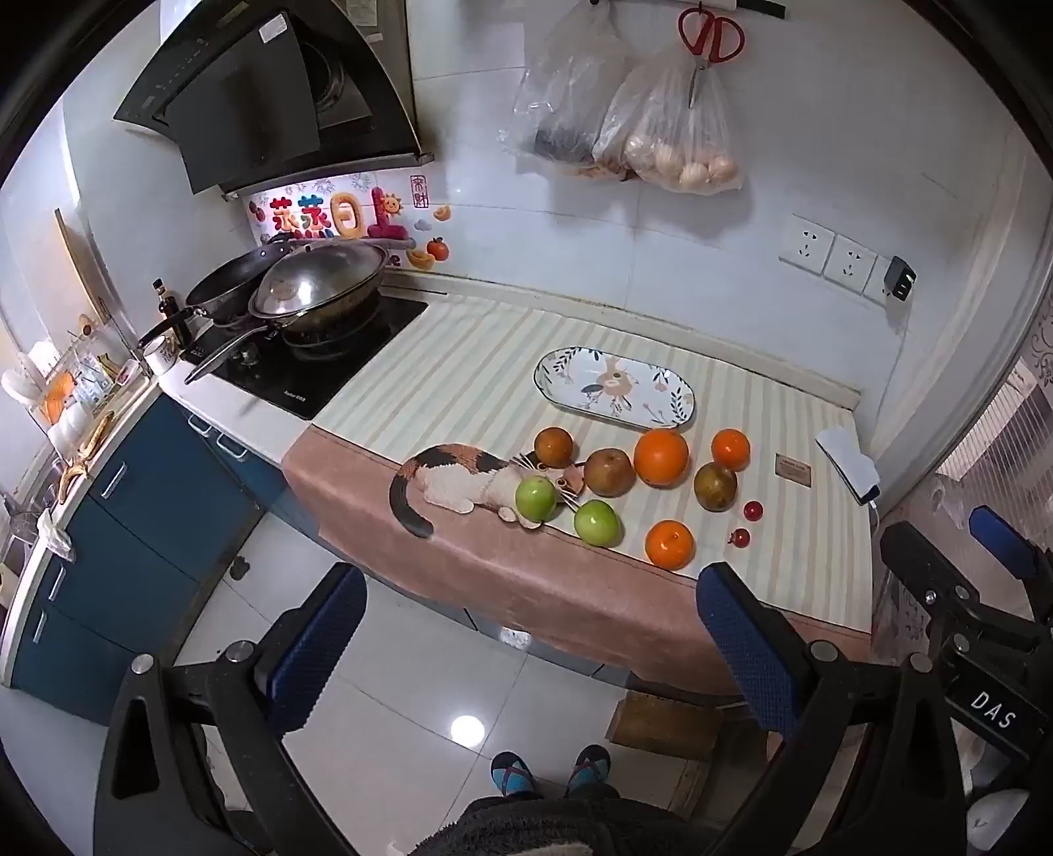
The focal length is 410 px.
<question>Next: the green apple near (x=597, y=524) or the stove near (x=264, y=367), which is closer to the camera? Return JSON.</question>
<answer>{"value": "green apple"}</answer>
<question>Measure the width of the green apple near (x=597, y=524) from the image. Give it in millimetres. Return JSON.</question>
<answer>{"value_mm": 53}</answer>
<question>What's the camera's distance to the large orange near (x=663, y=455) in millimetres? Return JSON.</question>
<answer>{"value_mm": 538}</answer>
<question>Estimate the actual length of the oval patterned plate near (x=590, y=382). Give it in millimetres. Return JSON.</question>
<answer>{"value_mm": 274}</answer>
